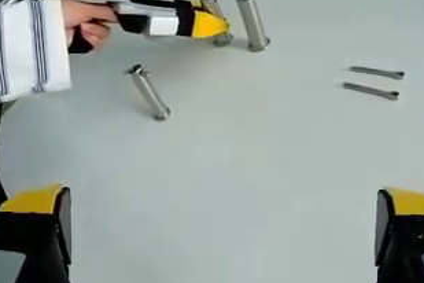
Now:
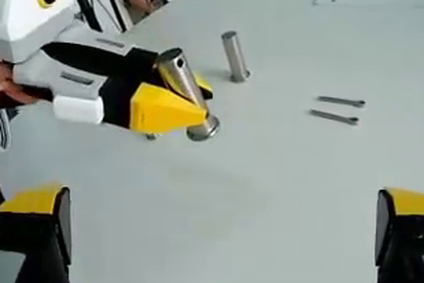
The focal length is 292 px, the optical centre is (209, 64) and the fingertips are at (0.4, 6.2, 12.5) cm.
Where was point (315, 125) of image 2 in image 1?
[348, 99]
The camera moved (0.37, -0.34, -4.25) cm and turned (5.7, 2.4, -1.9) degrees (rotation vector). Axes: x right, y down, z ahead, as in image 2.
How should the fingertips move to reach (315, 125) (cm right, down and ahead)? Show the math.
Same point in image 1: (348, 99)
Lens distortion: too large to triangulate
Depth: about 27.1 cm
Right of the camera: about 10.5 cm
Down from the camera: about 6.0 cm
Offset = (right, down, depth) - fingertips = (10.5, 6.0, 27.1) - (0.4, 6.2, 12.5) = (10.1, -0.2, 14.6) cm
If I closed now, would that point be between the fingertips? no
